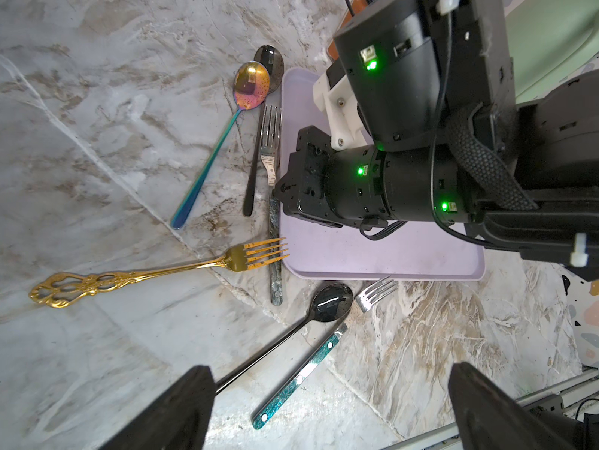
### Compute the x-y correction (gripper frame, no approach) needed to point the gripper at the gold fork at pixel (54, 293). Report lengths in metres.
To line the gripper up with the gold fork at pixel (54, 293) in its own frame, it should move 0.221 metres to the left and 0.041 metres down.

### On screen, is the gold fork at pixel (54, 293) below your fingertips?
No.

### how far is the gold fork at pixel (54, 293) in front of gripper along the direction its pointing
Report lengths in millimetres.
The gold fork at pixel (54, 293) is 96 millimetres ahead.

